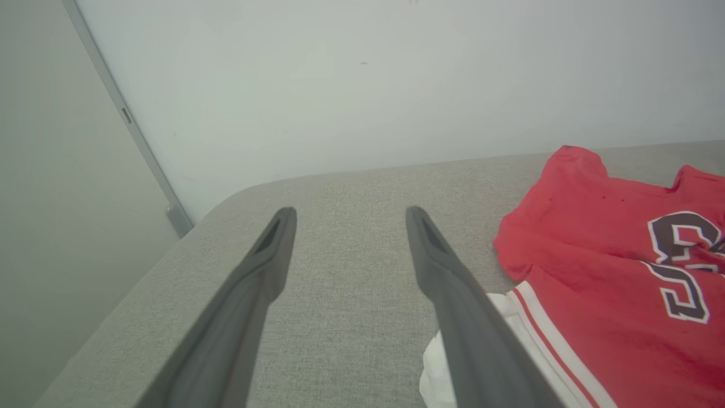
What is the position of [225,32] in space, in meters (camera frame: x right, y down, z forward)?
(-0.280, -0.338, 0.565)

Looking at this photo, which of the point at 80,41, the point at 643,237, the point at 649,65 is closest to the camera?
the point at 643,237

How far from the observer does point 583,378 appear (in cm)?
15.9

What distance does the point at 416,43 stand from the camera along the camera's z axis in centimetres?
53.1

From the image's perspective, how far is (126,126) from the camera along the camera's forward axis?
0.674m

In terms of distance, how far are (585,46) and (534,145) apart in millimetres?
202

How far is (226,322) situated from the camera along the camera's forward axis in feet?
0.206

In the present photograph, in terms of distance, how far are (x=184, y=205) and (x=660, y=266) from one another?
3.273 ft

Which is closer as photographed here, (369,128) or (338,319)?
(338,319)

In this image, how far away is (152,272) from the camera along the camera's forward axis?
36.1cm

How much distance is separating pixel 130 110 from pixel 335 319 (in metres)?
0.794

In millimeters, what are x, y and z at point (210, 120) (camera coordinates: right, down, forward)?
(-369, -182, 674)

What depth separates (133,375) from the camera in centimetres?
22.5

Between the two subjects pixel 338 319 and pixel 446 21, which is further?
pixel 446 21

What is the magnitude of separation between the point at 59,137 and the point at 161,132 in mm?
210

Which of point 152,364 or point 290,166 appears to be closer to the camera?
point 152,364

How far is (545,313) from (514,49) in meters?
0.508

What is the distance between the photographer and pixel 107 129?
0.628 meters

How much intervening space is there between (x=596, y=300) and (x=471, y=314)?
0.650 ft

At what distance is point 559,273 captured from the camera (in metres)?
0.210

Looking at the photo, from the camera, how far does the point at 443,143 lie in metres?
0.622

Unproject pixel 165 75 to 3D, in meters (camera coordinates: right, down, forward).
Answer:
(-0.454, -0.279, 0.627)

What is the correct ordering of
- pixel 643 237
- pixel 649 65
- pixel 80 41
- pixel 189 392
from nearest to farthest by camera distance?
pixel 189 392 < pixel 643 237 < pixel 649 65 < pixel 80 41
